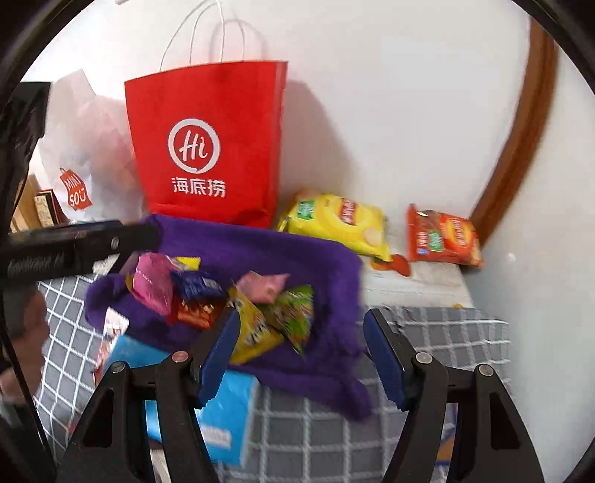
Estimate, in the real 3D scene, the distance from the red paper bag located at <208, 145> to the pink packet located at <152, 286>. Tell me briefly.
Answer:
Somewhere around 192 millimetres.
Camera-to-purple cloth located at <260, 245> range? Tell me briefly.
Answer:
About 337 millimetres from the camera.
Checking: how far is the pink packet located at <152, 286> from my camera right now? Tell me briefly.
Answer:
Somewhere near 216 millimetres.
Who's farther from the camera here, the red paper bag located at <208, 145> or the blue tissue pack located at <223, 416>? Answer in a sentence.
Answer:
The red paper bag lies farther out.
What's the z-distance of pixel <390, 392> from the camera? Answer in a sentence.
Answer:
It's about 68 millimetres away.
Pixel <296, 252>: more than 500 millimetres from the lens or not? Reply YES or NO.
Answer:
NO
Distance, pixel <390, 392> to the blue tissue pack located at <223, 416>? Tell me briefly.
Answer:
Approximately 145 millimetres.
